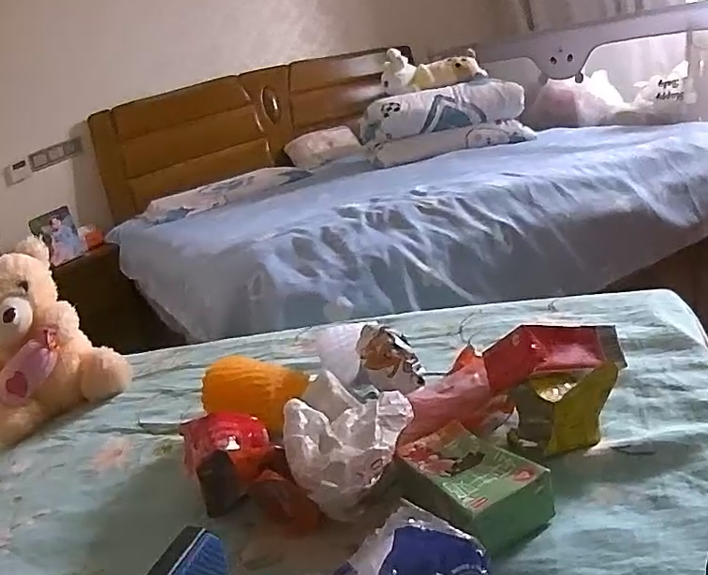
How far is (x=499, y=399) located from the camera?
1.194 ft

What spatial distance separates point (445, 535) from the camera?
0.222m

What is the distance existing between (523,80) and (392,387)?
2.438 m

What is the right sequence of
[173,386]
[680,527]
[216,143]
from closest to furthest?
[680,527] < [173,386] < [216,143]

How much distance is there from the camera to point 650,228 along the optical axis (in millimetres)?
1016

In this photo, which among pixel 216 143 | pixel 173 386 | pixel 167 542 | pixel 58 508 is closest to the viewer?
pixel 167 542

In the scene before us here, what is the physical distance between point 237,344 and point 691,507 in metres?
0.529

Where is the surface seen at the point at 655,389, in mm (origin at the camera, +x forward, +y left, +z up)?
(351, -204, -66)

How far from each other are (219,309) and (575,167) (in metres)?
0.688

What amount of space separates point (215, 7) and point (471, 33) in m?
1.595

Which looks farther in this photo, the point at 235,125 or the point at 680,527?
the point at 235,125

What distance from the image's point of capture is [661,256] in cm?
106.0

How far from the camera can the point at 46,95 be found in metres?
2.334

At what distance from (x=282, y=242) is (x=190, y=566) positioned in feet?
2.502

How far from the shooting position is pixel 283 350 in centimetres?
60.4

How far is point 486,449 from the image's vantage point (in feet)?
0.988

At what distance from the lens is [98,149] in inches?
95.18

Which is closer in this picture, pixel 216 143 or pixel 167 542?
pixel 167 542

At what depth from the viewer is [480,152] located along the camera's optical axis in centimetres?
184.6

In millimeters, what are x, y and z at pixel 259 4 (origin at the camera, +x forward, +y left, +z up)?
(2753, 544, 1484)

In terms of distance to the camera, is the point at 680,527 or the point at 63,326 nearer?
the point at 680,527

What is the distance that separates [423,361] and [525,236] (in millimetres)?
461

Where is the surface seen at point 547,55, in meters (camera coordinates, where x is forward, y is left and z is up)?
(2.342, -0.813, 1.064)
